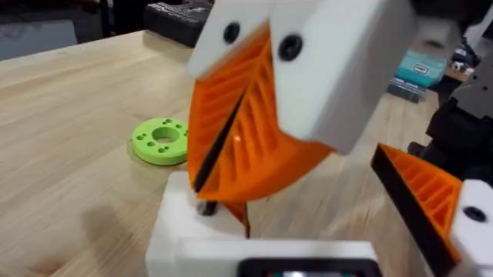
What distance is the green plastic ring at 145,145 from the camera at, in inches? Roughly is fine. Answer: 15 in
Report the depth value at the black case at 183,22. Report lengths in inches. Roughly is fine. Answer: 27 in
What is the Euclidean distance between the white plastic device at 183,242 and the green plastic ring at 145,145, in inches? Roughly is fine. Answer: 12 in
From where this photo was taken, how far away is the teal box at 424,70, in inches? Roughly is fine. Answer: 29 in
